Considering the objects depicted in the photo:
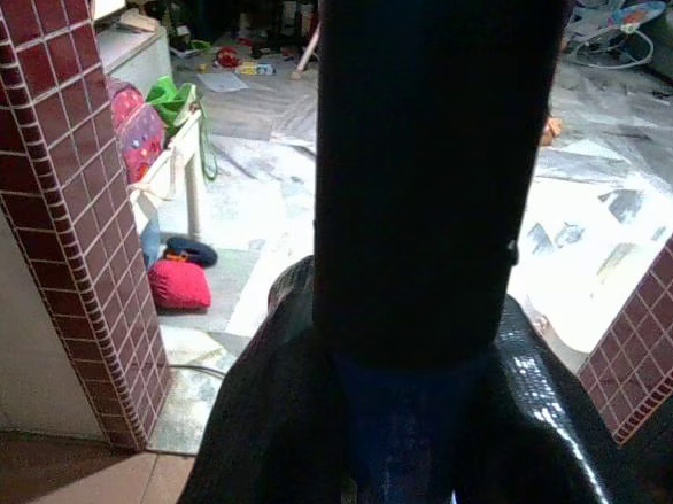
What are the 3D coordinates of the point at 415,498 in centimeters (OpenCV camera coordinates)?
(1.2, 3.6, 6.9)

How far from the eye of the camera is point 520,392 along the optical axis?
0.057 meters

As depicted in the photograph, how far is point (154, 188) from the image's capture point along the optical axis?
952 millimetres

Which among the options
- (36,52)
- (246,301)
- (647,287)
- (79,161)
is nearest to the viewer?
(36,52)

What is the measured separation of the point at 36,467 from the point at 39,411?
10.6cm

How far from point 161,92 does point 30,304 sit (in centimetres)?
66.0

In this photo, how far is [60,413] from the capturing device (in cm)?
86.1

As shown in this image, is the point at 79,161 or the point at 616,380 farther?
the point at 616,380

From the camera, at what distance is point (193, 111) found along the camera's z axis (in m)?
1.121

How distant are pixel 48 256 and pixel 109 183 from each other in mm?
131

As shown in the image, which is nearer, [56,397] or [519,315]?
[519,315]

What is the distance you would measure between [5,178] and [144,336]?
40.1 centimetres

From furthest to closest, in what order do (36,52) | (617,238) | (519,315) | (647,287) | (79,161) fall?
1. (617,238)
2. (647,287)
3. (79,161)
4. (36,52)
5. (519,315)

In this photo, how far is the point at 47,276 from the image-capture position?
0.616m

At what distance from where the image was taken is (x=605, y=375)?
888 millimetres

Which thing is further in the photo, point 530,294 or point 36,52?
point 530,294

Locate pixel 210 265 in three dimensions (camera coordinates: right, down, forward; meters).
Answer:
(-0.351, 0.037, 1.320)

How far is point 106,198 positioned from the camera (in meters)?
0.656

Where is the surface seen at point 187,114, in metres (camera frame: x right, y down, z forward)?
(-0.344, -0.321, 1.092)

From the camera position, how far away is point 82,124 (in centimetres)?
57.7

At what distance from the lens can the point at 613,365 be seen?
0.868 m

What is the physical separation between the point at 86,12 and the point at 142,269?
1.339ft

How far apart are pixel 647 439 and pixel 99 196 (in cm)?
98.9
